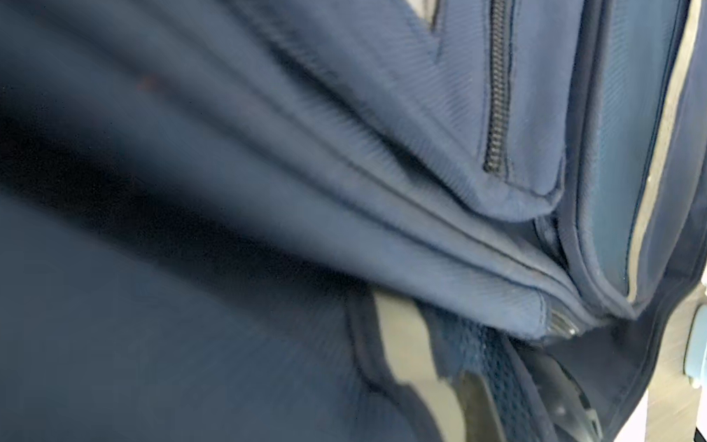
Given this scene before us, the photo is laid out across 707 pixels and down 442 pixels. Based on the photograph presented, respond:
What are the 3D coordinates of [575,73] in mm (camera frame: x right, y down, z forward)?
(76, -47, 147)

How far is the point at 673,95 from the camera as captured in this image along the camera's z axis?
0.204 metres

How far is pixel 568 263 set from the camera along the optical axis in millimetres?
159

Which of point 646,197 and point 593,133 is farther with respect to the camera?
point 646,197

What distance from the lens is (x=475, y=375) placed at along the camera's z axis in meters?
0.081

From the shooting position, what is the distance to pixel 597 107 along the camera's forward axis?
5.94 inches

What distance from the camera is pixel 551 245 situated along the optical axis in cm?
15.2

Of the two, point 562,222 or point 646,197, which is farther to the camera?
point 646,197

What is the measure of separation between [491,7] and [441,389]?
0.284 ft

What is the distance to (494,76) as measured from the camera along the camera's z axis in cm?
11.6

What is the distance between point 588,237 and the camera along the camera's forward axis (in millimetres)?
157

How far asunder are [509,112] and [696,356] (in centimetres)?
60.4

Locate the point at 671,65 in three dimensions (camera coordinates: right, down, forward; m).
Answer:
(0.155, -0.069, 0.198)

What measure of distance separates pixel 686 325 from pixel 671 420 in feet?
0.375

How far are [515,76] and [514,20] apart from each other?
1.4 centimetres

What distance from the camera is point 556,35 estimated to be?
5.28 inches

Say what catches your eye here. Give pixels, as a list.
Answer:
- student bag [120, 171]
